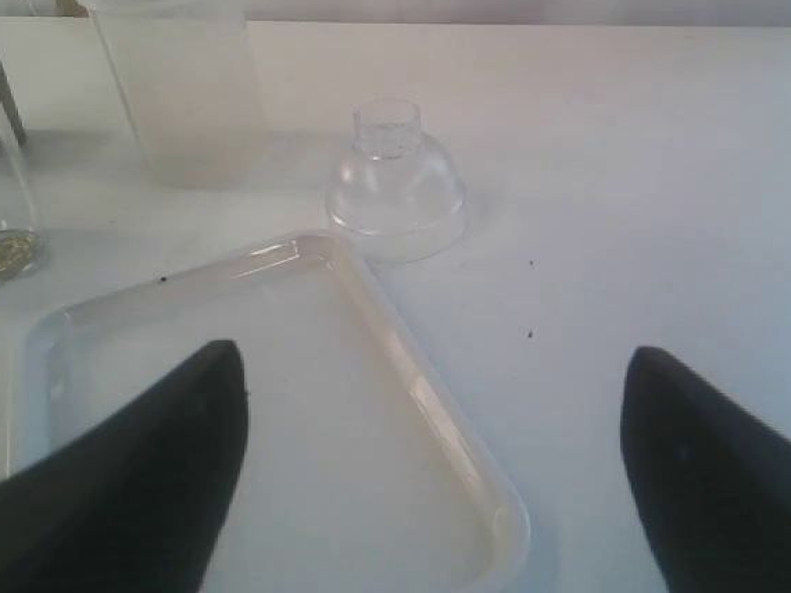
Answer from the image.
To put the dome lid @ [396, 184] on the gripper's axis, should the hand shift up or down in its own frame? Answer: down
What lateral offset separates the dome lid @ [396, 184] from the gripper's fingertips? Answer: 1.6 cm left
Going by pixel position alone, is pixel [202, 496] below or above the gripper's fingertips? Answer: below
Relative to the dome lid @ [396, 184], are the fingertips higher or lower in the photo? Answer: lower
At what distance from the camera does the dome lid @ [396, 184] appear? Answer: 39.1 cm
